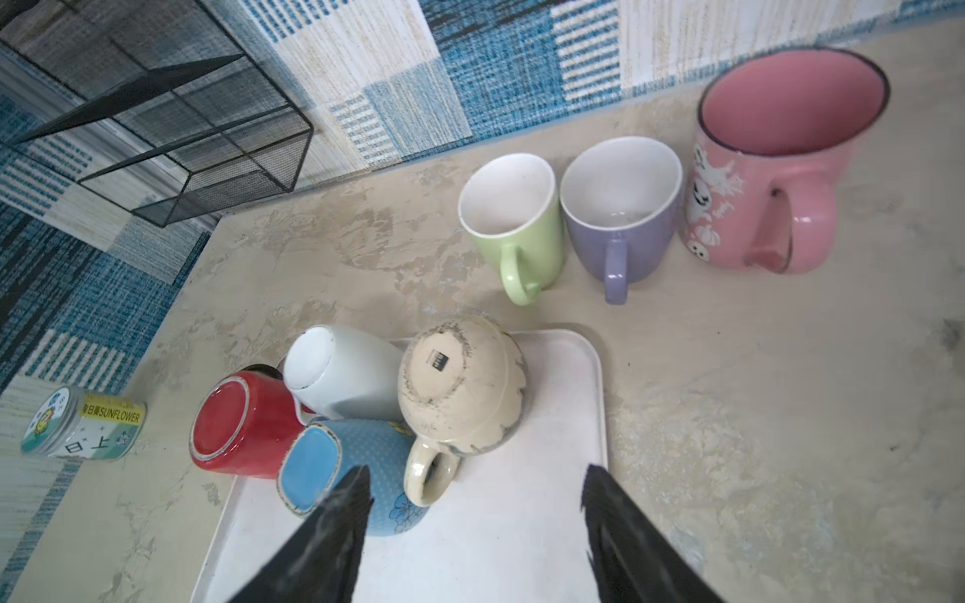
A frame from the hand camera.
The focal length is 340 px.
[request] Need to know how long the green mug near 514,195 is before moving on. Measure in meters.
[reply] 0.117 meters
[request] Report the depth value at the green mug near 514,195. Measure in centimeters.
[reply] 31.3 centimeters
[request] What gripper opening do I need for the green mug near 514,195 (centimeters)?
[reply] 7.1 centimeters
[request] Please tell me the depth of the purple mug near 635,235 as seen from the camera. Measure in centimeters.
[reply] 24.3 centimeters
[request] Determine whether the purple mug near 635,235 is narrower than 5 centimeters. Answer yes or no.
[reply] no
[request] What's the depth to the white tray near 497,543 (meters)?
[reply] 0.259 meters
